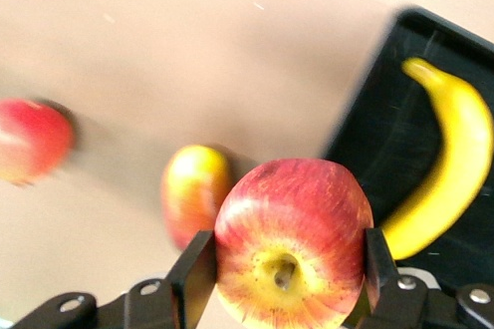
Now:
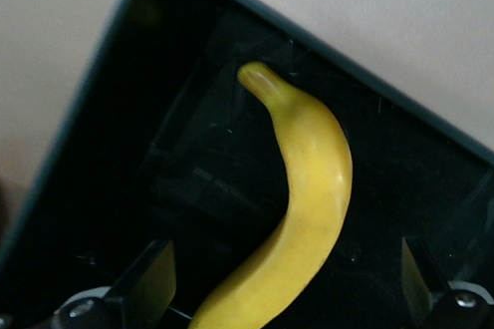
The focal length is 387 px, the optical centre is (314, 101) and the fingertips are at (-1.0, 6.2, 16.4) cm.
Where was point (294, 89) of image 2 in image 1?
[445, 74]
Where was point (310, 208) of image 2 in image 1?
[465, 155]
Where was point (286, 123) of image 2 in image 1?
[443, 98]
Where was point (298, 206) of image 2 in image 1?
[455, 155]
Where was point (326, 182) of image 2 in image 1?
[475, 137]
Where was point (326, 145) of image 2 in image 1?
[473, 110]
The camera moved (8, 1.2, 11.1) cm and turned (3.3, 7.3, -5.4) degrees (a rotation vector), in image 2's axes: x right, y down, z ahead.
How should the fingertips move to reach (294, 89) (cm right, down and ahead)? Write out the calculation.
Match in image 1: (445, 74)
Lens distortion: small
Without the rotation = (445, 74) rotated by (-3.3, -7.3, 5.4) degrees = (393, 107)
Parallax in x = 393 - 294 = 99 px
Pixels from centre = 393 - 314 = 79 px
Depth = (focal length * move right - pixels from centre * move ahead) / parallax = (387 * 8 - 79 * 11.1) / 99 = (3096 - 876.9) / 99 = 2219.1 / 99 = 22.4 cm
Right of the camera = (x - centre x) * depth / focal length = (294 - 314) * 22.4 / 387 = -1.2 cm
Down from the camera = (y - centre y) * depth / focal length = (89 - 101) * 22.4 / 387 = -0.7 cm
From the fingertips = (right, down, depth) - fingertips = (-1.2, -0.7, 22.4) - (-1.0, 6.2, 16.4) = (-0.2, -6.9, 6.0) cm
Would closing now pinch that exact spot? no
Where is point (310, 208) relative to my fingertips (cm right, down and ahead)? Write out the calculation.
Match in image 1: (465, 155)
Lens distortion: small
Without the rotation = (465, 155) rotated by (-3.3, -7.3, 5.4) degrees = (405, 187)
Parallax in x = 405 - 310 = 95 px
Pixels from centre = 405 - 314 = 91 px
Depth = (focal length * move right - pixels from centre * move ahead) / parallax = (387 * 8 - 91 * 11.1) / 95 = (3096 - 1010.1) / 95 = 2085.9 / 95 = 22.0 cm
Right of the camera = (x - centre x) * depth / focal length = (310 - 314) * 22.0 / 387 = -0.2 cm
Down from the camera = (y - centre y) * depth / focal length = (208 - 101) * 22.0 / 387 = 6.1 cm
From the fingertips = (right, down, depth) - fingertips = (-0.2, 6.1, 22.0) - (-1.0, 6.2, 16.4) = (0.8, -0.1, 5.6) cm
Would closing now pinch that exact spot? no
